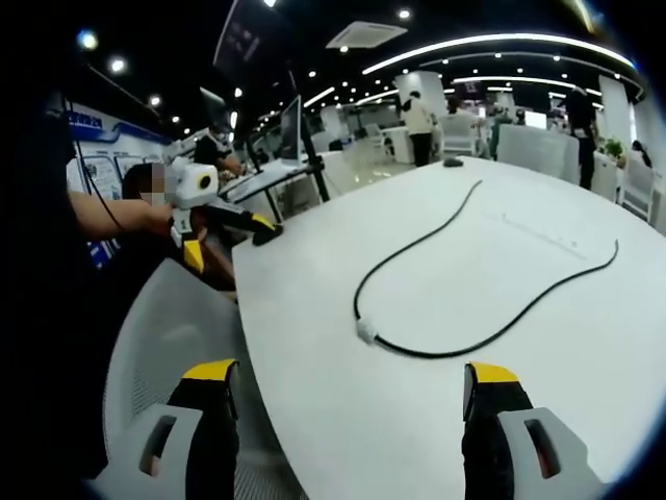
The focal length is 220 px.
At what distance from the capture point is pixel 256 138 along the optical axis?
4.661 metres

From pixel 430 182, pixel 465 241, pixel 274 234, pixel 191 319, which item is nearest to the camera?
pixel 191 319

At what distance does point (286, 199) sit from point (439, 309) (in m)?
2.472

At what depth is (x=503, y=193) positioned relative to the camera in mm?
531

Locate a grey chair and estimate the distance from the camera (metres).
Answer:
(168,333), 0.222 metres

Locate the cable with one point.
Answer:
(407, 248)

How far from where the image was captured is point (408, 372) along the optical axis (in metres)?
0.219

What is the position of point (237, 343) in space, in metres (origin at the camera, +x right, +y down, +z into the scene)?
(-0.182, 0.146, 0.333)

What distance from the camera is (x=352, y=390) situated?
0.715 feet

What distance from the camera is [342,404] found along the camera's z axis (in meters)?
0.205

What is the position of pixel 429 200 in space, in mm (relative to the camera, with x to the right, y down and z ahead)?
(249, -168, 583)

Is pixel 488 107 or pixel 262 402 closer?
pixel 262 402

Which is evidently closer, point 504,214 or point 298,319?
point 298,319

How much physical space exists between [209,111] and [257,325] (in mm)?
1360

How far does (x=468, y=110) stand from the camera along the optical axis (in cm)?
264.7

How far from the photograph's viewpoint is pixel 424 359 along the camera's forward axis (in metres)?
0.226

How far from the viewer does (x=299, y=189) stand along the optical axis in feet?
7.754

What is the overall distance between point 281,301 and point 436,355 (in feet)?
0.880

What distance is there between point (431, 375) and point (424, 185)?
2.129 feet
